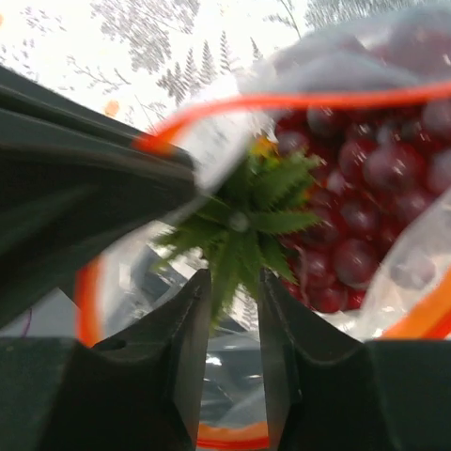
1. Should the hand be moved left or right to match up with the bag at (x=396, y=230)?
Easy: right.
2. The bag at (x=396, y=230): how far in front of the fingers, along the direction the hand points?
I'd say 1.8 centimeters.
